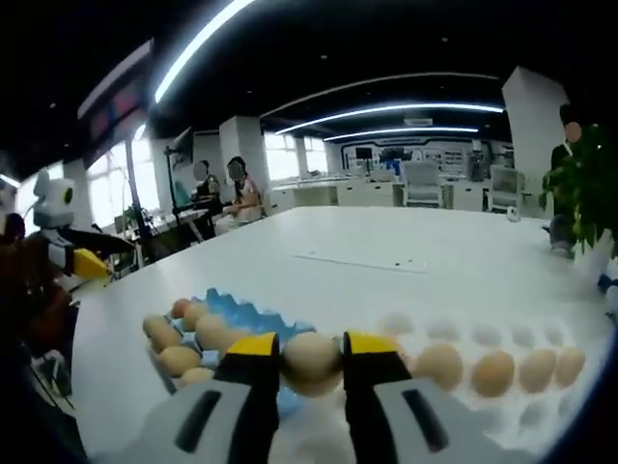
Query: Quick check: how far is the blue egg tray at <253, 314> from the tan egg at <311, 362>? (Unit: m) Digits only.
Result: 0.17
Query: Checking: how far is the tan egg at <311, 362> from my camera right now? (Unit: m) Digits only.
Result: 0.09
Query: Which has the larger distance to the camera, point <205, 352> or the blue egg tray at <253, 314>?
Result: blue egg tray at <253, 314>
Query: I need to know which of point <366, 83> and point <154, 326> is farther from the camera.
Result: point <366, 83>
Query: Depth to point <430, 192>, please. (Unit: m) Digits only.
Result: 2.02
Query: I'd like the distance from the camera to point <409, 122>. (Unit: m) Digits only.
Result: 4.82
